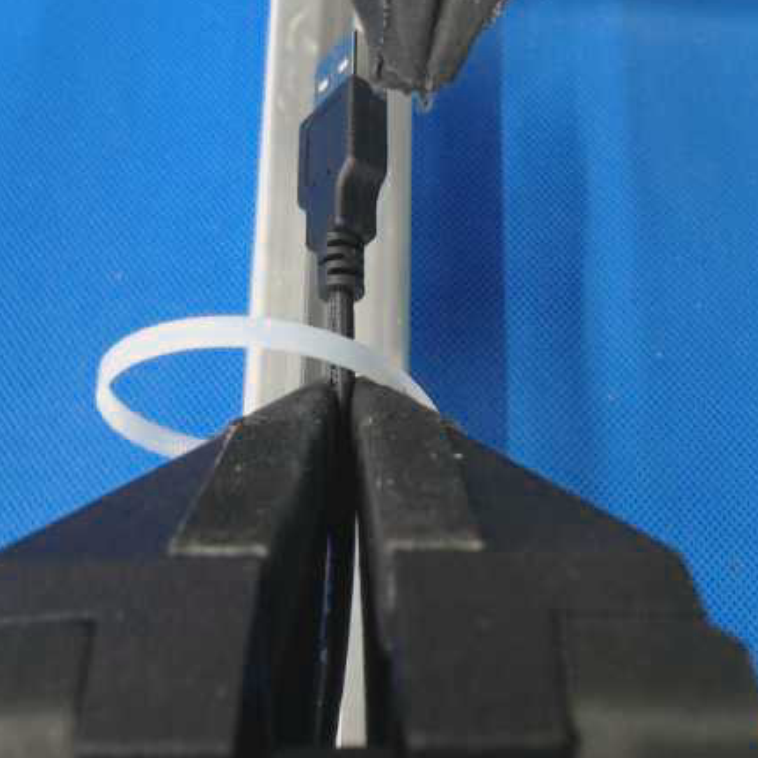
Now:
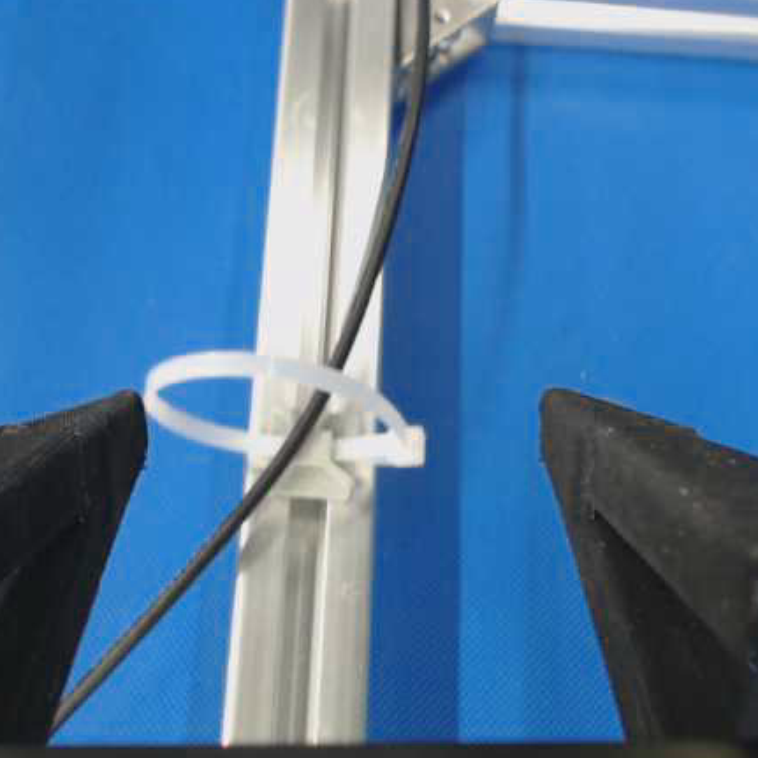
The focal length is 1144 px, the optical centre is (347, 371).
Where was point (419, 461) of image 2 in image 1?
hidden
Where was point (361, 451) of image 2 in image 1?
hidden
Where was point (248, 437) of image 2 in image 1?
hidden
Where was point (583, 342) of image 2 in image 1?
[656, 306]
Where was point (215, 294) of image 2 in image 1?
[199, 256]
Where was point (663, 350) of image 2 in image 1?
[756, 314]
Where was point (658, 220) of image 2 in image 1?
[743, 153]
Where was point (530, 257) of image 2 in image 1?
[587, 202]
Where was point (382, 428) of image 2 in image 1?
hidden
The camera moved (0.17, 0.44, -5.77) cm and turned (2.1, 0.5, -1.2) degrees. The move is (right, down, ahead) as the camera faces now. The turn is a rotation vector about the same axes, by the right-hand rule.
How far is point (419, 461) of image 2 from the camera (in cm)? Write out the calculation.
Same point in image 1: hidden, so can't triangulate
Estimated depth ≈ 24.7 cm
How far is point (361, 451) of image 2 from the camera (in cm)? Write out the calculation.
Same point in image 1: hidden, so can't triangulate
Estimated depth ≈ 25.1 cm
